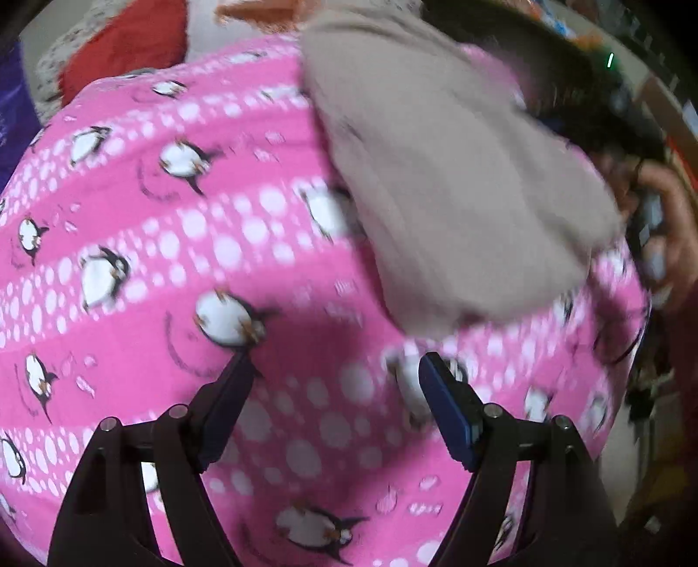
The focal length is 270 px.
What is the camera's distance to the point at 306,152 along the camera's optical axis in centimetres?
19.9

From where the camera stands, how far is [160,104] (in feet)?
0.577

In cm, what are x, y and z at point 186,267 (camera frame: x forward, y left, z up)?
(16.1, 10.1, 1.2)

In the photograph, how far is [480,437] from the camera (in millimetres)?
63

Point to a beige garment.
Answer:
(458, 187)

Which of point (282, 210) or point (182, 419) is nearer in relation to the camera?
point (182, 419)

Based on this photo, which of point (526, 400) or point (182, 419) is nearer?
point (182, 419)

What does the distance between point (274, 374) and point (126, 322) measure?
107 millimetres

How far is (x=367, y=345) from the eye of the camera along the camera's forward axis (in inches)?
6.08

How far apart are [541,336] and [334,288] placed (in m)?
0.180

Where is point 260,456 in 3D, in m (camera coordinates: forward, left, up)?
(0.120, 0.041, -0.092)

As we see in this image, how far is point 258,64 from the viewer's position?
0.227 meters

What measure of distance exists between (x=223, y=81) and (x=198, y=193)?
0.151 meters

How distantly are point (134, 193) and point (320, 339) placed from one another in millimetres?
188

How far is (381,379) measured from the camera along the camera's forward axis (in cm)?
14.7

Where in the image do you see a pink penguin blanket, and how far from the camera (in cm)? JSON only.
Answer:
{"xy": [174, 261], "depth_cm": 16.2}

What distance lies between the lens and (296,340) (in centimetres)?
15.1

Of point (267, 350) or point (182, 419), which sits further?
point (267, 350)

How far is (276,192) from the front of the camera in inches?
7.38
